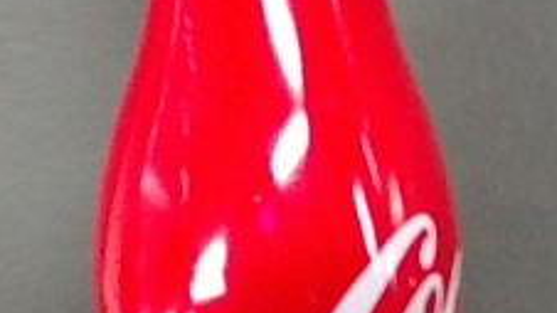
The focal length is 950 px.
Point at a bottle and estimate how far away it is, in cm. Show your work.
Position in the image: (274, 260)
Opposite edges: (107, 174), (444, 174)
Size in the image = 444 - 107 = 337 px
Actual size ~ 4.2 cm
Distance from the camera = focal length * actual size / size in the image = 950 * 4.2 / 337 = 11.8 cm
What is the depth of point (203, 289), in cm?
11.0
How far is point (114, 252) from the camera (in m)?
0.117
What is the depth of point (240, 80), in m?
0.109
